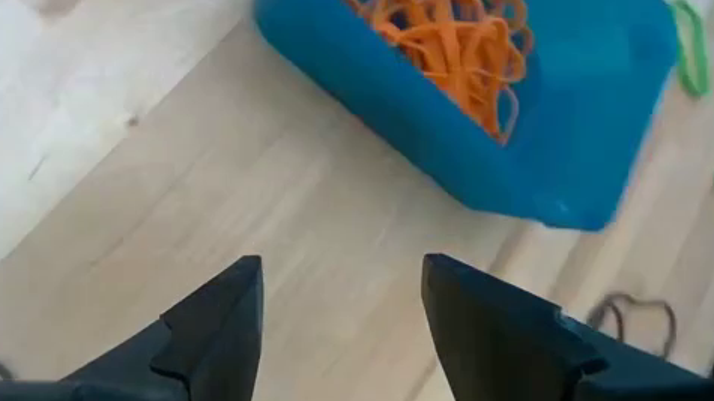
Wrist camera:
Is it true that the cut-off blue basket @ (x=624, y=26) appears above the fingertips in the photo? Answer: yes
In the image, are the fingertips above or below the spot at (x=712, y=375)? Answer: above
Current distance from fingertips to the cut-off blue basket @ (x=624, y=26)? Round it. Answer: 24 cm
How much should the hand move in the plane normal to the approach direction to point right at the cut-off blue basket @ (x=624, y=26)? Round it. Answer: right by 16 cm, up by 5 cm
